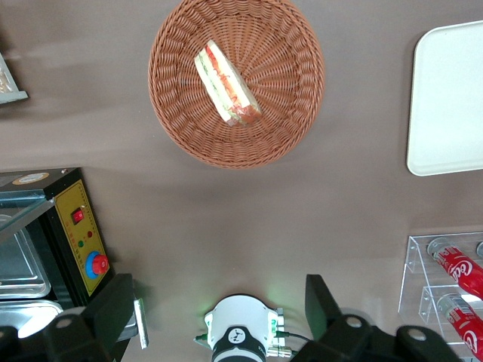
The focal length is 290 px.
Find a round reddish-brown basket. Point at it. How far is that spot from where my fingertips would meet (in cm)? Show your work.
Where the fingertips would meet: pixel (221, 278), depth: about 16.3 cm
Round reddish-brown basket: pixel (266, 37), depth: about 49.2 cm
Forward = object depth - fingertip depth = 49.2 - 16.3 = 32.9 cm
Right of the fingertips: about 5.0 cm
Down from the fingertips: about -30.2 cm
Straight-line distance = sqrt(forward^2 + right^2 + down^2) = sqrt(32.9^2 + 5.0^2 + (-30.2)^2) = 44.9 cm
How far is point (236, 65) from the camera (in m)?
0.505
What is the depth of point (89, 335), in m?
0.101
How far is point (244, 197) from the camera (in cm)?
62.7
